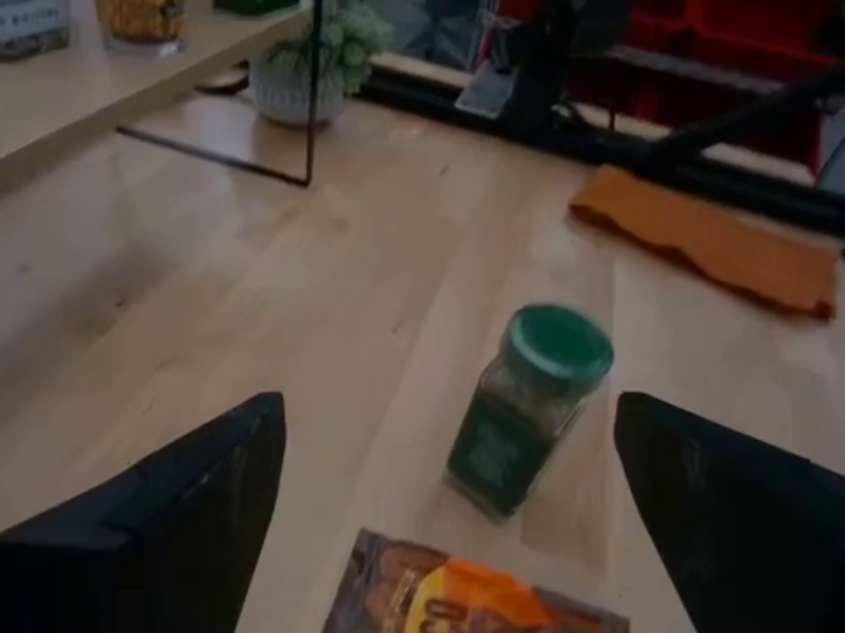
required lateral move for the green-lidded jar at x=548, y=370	right
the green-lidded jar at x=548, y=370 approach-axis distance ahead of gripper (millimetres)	104
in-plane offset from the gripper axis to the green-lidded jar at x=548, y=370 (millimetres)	46 right, then 37 down
